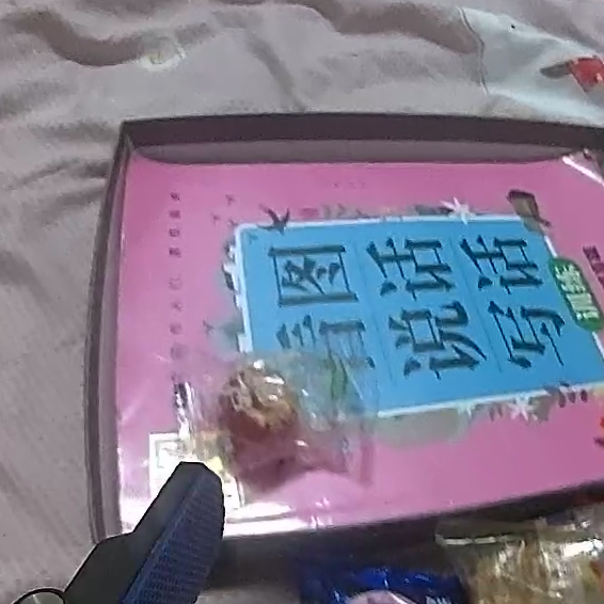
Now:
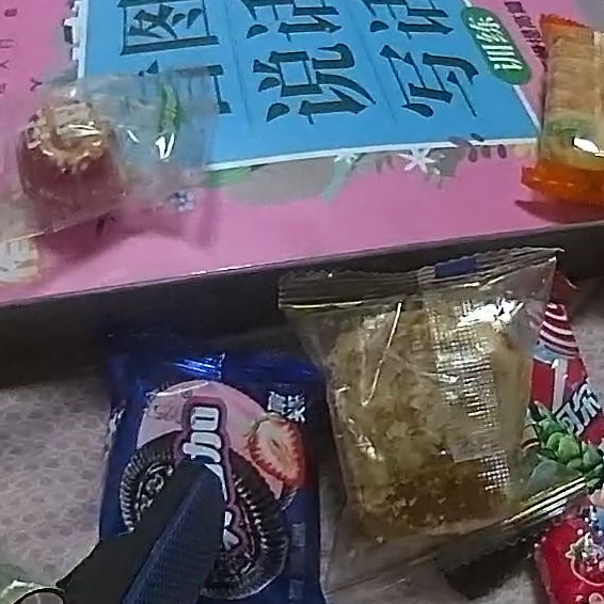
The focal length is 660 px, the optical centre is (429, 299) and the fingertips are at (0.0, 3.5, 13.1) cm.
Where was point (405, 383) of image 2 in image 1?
[527, 597]
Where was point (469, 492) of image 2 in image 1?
out of view
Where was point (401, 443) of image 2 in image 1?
out of view
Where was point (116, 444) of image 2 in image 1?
out of view
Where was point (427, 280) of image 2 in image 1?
[541, 527]
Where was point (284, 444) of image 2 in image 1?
out of view
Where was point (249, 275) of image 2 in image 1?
[413, 519]
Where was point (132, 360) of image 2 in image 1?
[324, 573]
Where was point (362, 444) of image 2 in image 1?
out of view
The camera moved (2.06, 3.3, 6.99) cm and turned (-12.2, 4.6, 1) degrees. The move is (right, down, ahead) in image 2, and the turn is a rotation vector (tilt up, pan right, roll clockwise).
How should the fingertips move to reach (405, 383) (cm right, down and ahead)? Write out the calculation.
Same point in image 1: (527, 597)
Lens distortion: too large to triangulate
Depth by eye ~ 13.6 cm
Right of the camera = (x - centre x) * depth / focal length = (405 - 429) * 13.6 / 660 = -0.5 cm
Down from the camera = (y - centre y) * depth / focal length = (383 - 299) * 13.6 / 660 = 1.7 cm
Offset = (right, down, depth) - fingertips = (-0.5, 1.7, 13.6) - (0.0, 3.5, 13.1) = (-0.5, -1.8, 0.5) cm
Between the fingers? maybe
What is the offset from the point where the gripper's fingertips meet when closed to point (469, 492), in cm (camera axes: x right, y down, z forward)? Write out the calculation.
Same point in image 1: out of view, so can't triangulate
Depth by eye ~ 13.6 cm
Right of the camera = (x - centre x) * depth / focal length = (469 - 429) * 13.6 / 660 = 0.8 cm
Down from the camera = (y - centre y) * depth / focal length = (492 - 299) * 13.6 / 660 = 4.0 cm
Offset = (right, down, depth) - fingertips = (0.8, 4.0, 13.6) - (0.0, 3.5, 13.1) = (0.8, 0.5, 0.5) cm
Between the fingers? yes
